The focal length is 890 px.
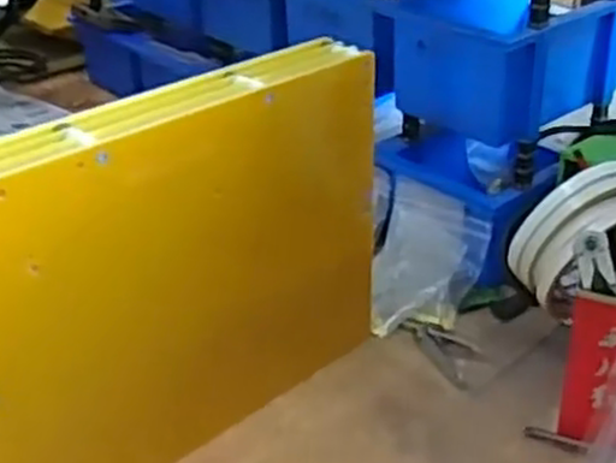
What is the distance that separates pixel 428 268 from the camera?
1.987 feet

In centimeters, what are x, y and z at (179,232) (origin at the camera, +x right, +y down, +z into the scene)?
(-6.2, 0.1, 44.3)

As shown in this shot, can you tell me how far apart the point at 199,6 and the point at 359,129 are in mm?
311

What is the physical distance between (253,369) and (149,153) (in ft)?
0.540

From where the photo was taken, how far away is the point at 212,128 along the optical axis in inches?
16.93

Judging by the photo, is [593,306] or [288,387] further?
[288,387]

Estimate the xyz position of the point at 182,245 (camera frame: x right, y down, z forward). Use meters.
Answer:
(-0.062, 0.007, 0.449)

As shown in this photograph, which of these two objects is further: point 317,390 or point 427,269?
point 427,269

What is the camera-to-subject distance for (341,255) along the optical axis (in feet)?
1.757

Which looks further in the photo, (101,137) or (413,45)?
(413,45)

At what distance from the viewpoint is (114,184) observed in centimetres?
40.2

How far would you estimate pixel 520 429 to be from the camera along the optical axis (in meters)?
0.494

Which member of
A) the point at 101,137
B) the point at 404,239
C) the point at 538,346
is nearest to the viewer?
the point at 101,137

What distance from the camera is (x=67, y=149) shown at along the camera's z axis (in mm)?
385

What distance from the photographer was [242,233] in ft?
1.562

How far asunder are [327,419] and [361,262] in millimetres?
97

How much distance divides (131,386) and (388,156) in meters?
0.266

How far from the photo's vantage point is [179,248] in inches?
17.68

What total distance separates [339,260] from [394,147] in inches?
5.66

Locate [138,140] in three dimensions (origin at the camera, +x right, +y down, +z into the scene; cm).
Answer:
(-7.4, -4.1, 40.3)

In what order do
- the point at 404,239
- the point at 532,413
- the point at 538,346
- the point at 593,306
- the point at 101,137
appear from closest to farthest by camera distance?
1. the point at 101,137
2. the point at 593,306
3. the point at 532,413
4. the point at 538,346
5. the point at 404,239

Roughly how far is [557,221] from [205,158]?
20.2 centimetres

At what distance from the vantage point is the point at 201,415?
0.505 metres
